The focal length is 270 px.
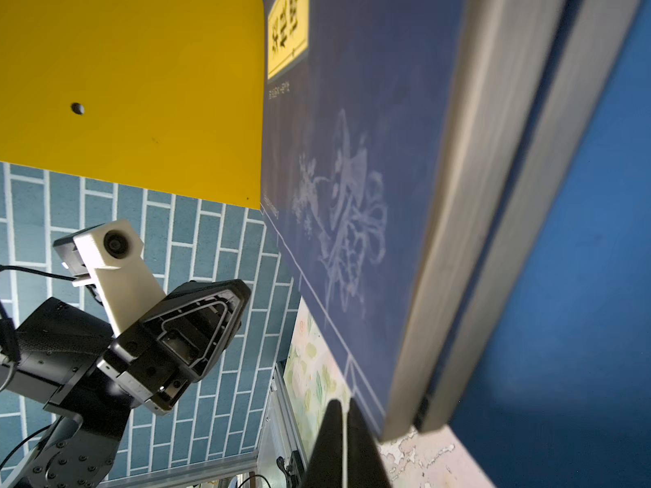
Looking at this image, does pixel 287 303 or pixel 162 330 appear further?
pixel 287 303

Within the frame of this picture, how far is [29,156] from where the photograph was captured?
17.0 cm

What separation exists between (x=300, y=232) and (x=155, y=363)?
6.37 inches

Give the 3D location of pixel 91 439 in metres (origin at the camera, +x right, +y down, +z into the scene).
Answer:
(-0.197, 0.154, 0.236)

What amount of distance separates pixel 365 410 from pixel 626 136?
7.1 cm

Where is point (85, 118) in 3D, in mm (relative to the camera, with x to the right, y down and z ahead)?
(-140, -68, 172)

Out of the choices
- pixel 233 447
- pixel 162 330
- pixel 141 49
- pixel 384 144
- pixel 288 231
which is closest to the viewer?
pixel 384 144

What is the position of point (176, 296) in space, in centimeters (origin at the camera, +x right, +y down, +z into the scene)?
(-11.0, 3.7, 21.1)

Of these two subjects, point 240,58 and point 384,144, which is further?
point 240,58

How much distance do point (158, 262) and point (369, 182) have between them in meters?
0.55

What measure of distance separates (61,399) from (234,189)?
0.22 meters

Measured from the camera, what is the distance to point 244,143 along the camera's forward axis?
0.672ft

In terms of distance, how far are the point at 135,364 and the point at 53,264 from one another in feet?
1.34

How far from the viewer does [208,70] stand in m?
0.18

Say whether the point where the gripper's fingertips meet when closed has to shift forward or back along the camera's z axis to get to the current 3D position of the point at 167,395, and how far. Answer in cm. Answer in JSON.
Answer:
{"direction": "forward", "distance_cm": 11.4}

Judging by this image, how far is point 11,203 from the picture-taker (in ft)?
1.40

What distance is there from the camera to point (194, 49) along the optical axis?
180mm

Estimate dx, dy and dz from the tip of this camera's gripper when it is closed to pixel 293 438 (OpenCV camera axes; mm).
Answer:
(-64, 293, 424)

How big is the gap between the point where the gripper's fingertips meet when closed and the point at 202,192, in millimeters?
171

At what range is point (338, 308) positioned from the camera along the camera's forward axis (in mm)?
83

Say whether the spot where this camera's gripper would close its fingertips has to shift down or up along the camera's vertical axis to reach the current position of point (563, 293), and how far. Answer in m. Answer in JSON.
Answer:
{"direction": "up", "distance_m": 0.046}

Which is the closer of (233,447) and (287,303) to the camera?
(287,303)

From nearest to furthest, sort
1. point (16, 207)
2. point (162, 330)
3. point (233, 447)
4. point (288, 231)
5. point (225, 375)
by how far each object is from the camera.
point (288, 231) → point (162, 330) → point (16, 207) → point (225, 375) → point (233, 447)

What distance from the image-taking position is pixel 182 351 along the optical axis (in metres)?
0.20

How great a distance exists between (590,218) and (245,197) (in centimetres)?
20.3

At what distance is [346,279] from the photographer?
0.261ft

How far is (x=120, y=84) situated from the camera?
6.81 inches
